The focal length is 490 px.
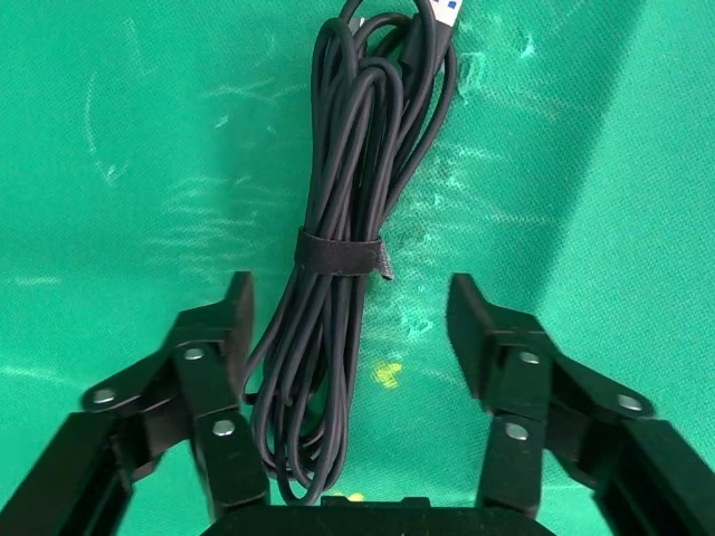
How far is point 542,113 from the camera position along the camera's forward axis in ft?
0.556

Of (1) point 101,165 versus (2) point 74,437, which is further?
(1) point 101,165

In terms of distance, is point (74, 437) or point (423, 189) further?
point (423, 189)

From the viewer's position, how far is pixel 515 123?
171 mm

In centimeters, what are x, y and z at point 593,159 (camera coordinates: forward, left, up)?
(17.2, -8.1, 3.7)

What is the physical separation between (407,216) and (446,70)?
0.050 meters

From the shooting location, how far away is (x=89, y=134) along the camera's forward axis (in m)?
0.177

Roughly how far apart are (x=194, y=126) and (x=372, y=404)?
0.414ft

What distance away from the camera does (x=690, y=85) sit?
6.54 inches

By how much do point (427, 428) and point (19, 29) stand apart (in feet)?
0.708

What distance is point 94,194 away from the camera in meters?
0.181

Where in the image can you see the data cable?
[342,239]

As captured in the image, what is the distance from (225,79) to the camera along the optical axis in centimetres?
17.1

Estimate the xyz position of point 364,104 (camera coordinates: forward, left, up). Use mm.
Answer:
(145, -2, 49)

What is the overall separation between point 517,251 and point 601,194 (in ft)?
0.111

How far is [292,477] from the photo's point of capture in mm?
187

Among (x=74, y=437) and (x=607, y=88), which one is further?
(x=607, y=88)

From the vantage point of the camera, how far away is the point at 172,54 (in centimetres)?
17.0
